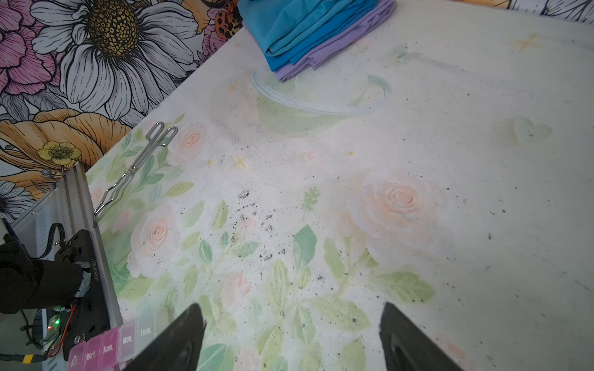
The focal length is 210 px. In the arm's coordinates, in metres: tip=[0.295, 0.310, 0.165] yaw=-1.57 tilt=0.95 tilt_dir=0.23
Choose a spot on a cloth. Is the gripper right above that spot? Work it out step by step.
Cloth: pixel (337, 44)
Spot straight below the gripper: (333, 307)
Error right in the image: about 0.046 m
Error up in the image: about 0.387 m
Image right, in the arm's axes = (cos(yaw), sin(yaw)) = (cos(-1.57), sin(-1.57)) = (0.001, -1.000)
Image up, in the arm's axes = (-sin(yaw), cos(yaw)) = (1.000, 0.001)
Move = error right * image right + error up * image up = 0.046 * (0.001, -1.000) + 0.387 * (1.000, 0.001) = (0.387, -0.046) m
Target = tip + move = (0.295, 0.310) + (0.387, -0.046) = (0.682, 0.264) m
Length of the move = sqrt(0.387^2 + (-0.046)^2) = 0.390 m
Lined up (within 0.02 m)? 0.390 >= 0.02, so no
